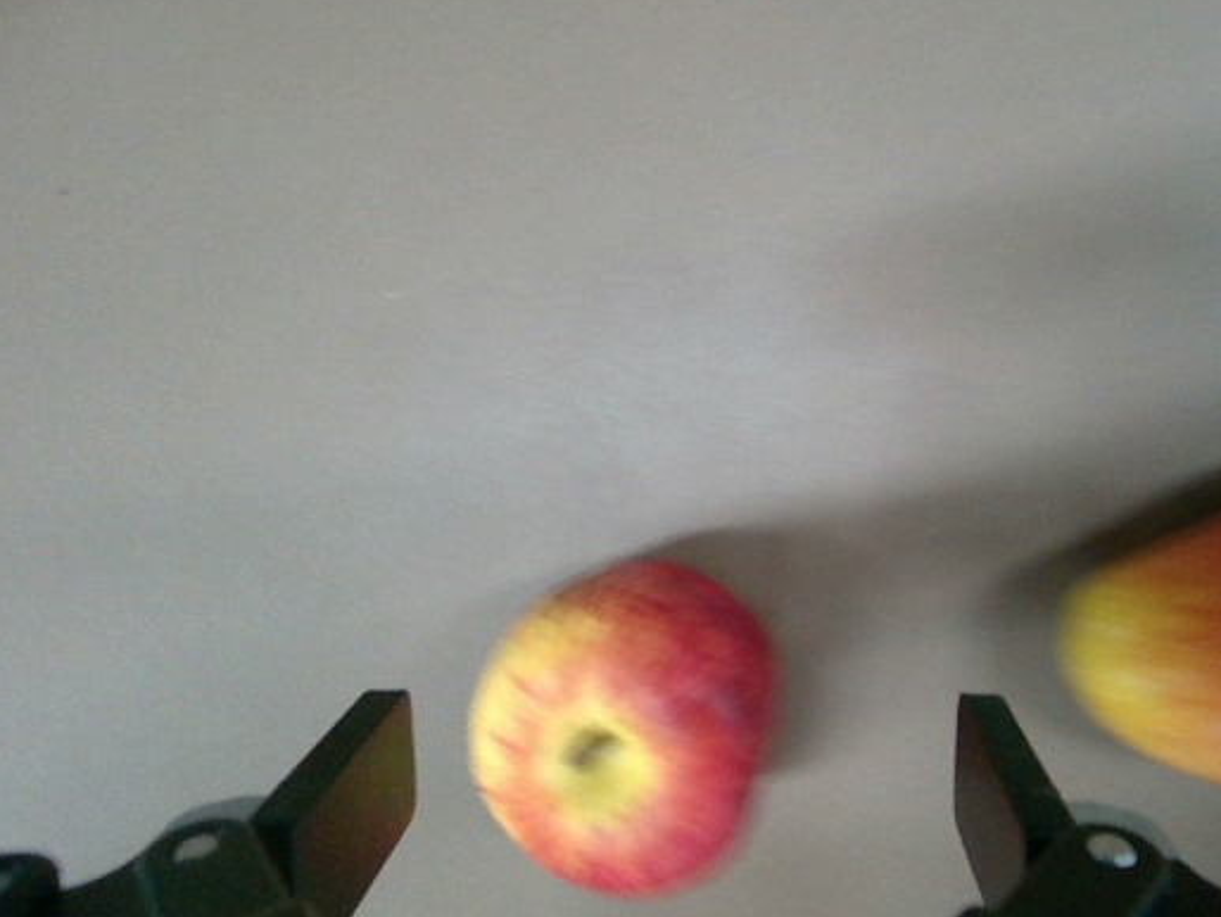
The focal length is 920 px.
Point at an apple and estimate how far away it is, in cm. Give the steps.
Position in the image: (625, 704)
Edge pixels: (480, 681), (761, 763)
Size in the image = sqrt((761 - 480)^2 + (763 - 681)^2) = 293 px
Physical size ≈ 6.6 cm
Depth = focal length * physical size / size in the image = 920 * 6.6 / 293 = 20.7 cm
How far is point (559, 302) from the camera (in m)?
0.259
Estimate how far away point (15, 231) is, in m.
0.295
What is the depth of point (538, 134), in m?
0.257
